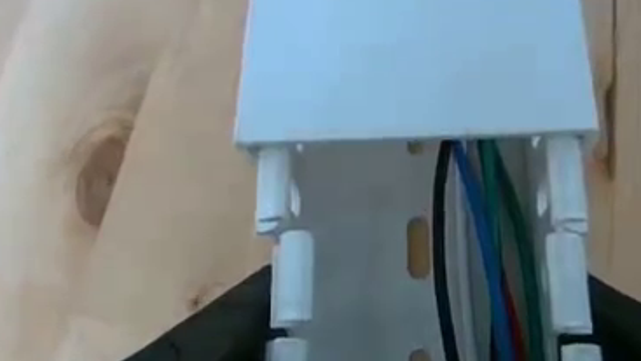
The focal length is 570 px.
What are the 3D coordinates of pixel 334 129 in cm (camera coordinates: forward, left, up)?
(8.8, -0.2, 0.8)

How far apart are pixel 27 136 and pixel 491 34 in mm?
118

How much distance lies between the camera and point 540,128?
83mm

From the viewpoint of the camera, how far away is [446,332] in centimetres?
11.9

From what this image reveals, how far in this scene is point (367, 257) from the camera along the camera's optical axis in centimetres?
12.7

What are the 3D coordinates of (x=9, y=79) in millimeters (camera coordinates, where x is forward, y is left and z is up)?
(157, 81, 27)

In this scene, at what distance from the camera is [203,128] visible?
142 millimetres

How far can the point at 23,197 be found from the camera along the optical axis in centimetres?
14.4

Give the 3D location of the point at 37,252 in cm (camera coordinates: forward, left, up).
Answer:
(13.9, 6.6, -1.7)

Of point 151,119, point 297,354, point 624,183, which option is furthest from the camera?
point 151,119

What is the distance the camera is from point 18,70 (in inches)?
6.20

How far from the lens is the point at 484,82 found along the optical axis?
8.8 cm

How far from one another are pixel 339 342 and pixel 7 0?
0.437 ft

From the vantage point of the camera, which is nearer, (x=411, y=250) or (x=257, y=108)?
(x=257, y=108)

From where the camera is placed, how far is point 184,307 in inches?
5.01

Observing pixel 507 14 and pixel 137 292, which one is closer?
pixel 507 14

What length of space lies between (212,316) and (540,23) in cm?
6.8

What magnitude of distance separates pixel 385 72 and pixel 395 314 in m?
0.058

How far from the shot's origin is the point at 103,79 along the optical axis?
151 mm

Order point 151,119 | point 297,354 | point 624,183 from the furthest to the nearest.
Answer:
1. point 151,119
2. point 624,183
3. point 297,354

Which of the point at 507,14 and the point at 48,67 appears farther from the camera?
the point at 48,67

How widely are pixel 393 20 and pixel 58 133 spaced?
0.313 feet
